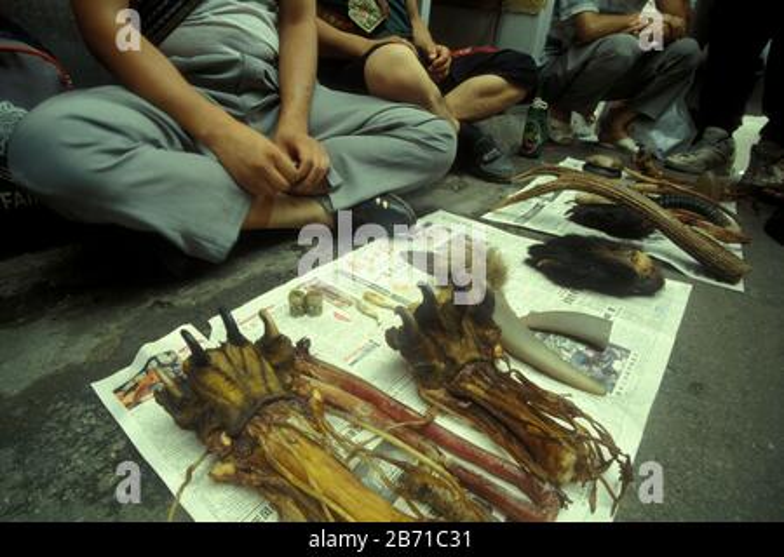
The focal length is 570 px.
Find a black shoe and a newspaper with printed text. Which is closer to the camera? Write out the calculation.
Black shoe: pixel (384, 213), depth ≈ 98.1 cm
Newspaper with printed text: pixel (385, 364), depth ≈ 68.7 cm
Depths: 68.7 < 98.1
Answer: newspaper with printed text
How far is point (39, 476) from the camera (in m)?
0.55
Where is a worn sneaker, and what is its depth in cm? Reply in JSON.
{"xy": [706, 154], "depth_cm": 165.2}
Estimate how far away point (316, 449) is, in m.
0.52
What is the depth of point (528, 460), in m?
0.55
